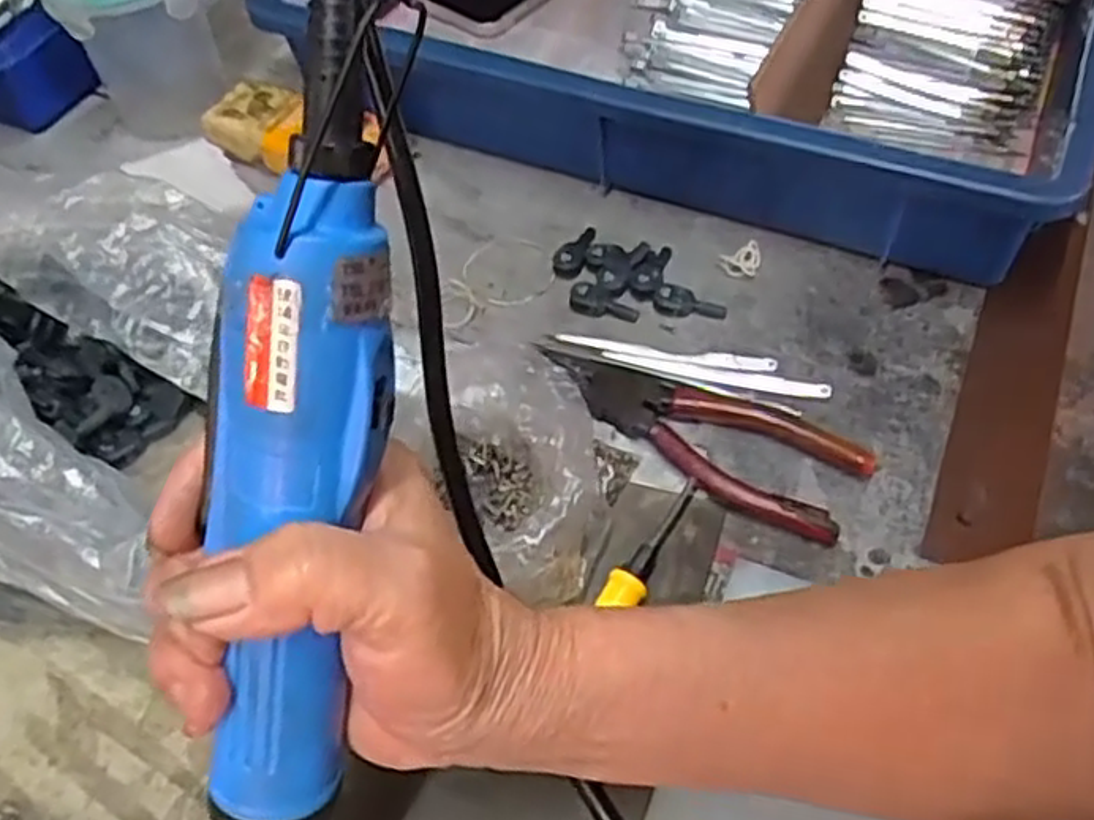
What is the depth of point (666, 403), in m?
0.419
